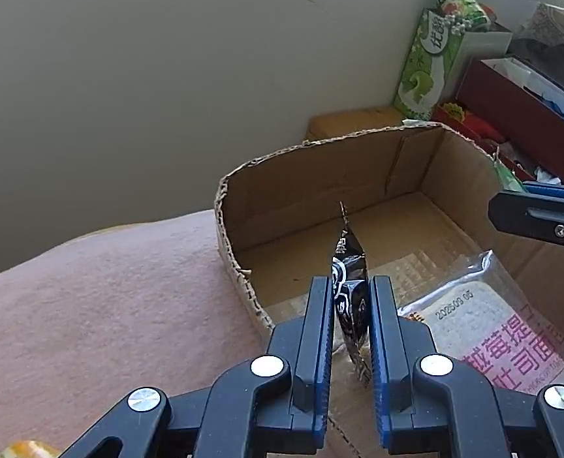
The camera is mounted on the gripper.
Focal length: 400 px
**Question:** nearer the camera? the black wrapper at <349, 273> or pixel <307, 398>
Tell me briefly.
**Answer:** Pixel <307, 398> is closer.

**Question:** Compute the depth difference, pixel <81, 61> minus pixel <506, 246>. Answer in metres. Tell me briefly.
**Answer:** It's 0.255 m farther away.

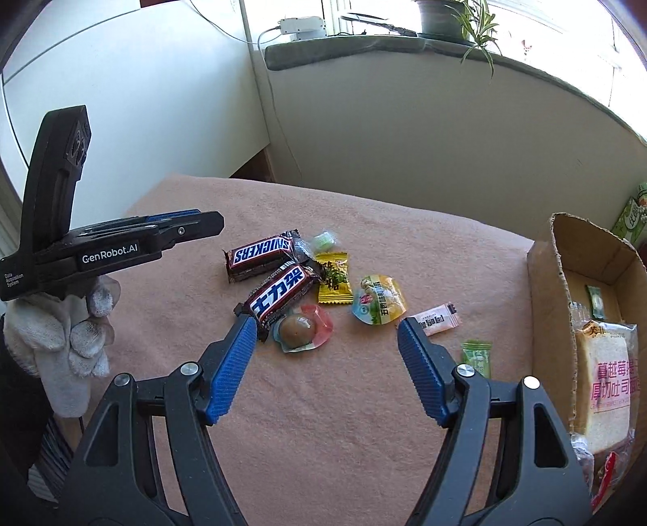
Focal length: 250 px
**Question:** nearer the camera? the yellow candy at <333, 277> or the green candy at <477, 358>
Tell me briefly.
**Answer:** The green candy is closer.

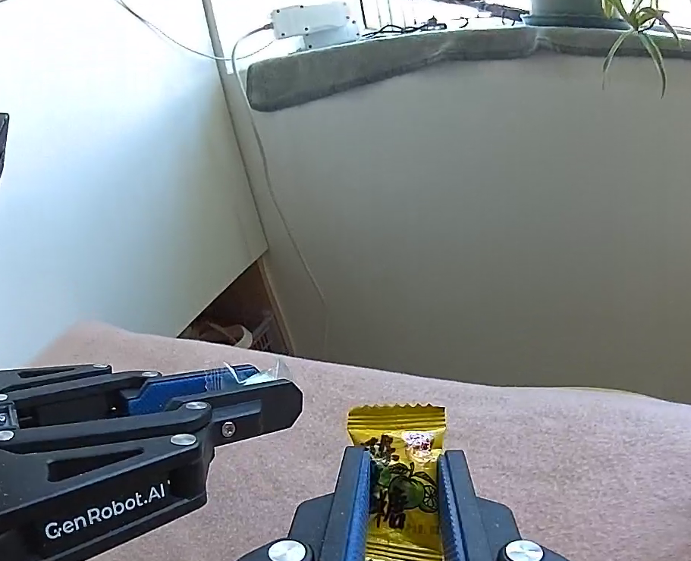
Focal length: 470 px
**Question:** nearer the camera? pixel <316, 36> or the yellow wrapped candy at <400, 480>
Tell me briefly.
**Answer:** The yellow wrapped candy at <400, 480> is closer.

